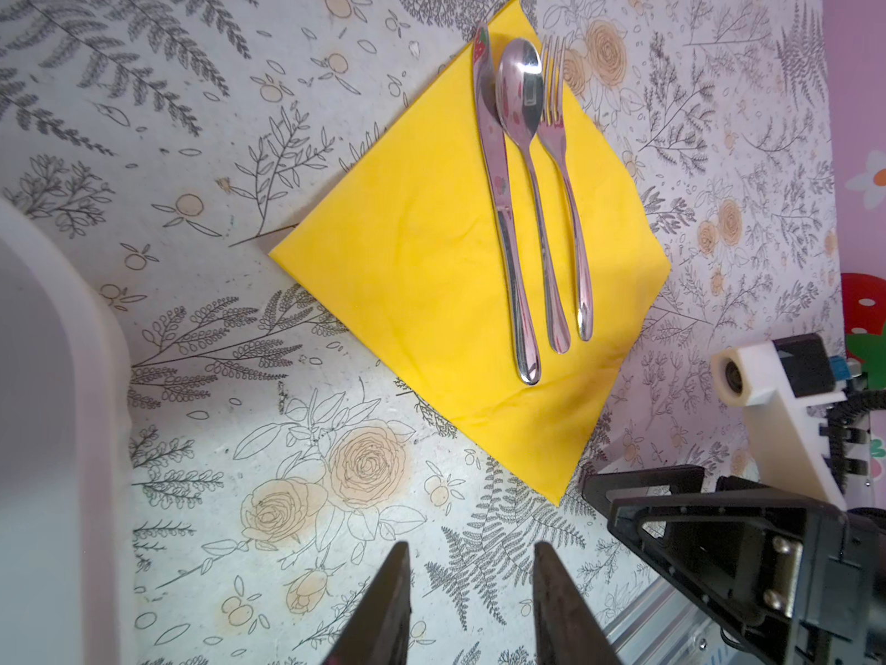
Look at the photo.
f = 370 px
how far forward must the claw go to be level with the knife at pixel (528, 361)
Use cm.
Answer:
13.3 centimeters
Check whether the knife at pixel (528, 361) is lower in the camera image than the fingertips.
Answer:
No
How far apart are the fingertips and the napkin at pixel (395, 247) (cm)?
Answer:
13.6 centimeters
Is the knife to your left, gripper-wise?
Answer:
No
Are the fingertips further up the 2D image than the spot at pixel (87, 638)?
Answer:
Yes
